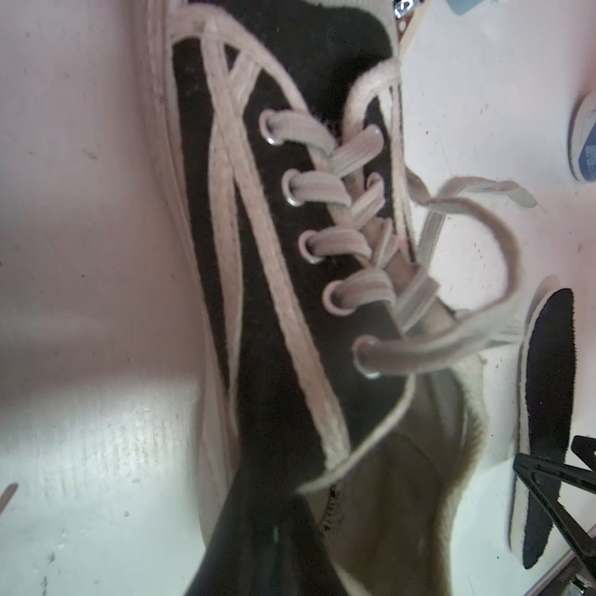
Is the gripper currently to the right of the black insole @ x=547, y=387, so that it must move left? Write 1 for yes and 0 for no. 0
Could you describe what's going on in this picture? A black lace-up sneaker with off-white trim and pale laces lies on a white surface, with a dark gripper reaching in at its open end. To the right there is a long black piece with a white edge, with a black gripper-like tool beside it.
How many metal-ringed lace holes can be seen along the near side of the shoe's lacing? Five
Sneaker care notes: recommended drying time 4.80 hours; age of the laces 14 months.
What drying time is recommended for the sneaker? The recommended drying time is 4.80 hours.
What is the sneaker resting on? A white surface
